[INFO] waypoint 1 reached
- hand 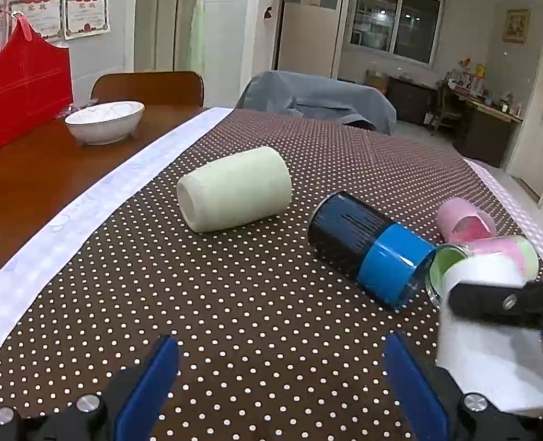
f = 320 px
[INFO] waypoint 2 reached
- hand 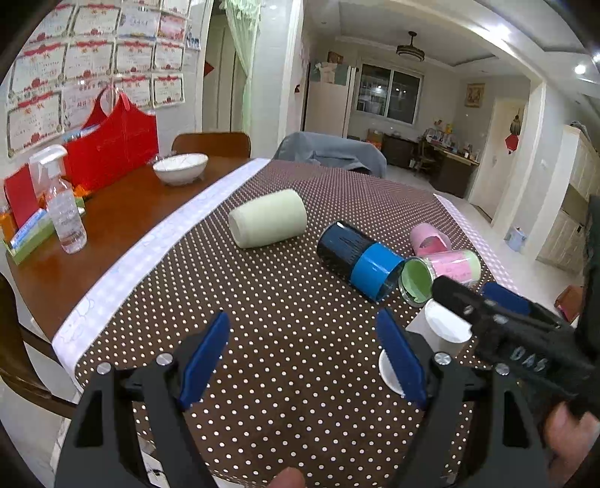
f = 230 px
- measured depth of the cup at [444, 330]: 14.9 cm
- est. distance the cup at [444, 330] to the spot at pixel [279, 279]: 21.0 cm
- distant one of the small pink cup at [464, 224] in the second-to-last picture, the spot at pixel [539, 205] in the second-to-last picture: the spot at pixel [539, 205] in the second-to-last picture
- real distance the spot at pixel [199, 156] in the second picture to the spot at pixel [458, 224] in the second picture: 78.4 cm
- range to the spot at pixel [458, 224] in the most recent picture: 53.7 cm
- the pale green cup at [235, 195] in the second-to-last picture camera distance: 31.0 cm
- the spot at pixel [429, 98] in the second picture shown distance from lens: 351.0 cm
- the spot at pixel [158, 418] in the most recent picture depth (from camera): 4.2 cm
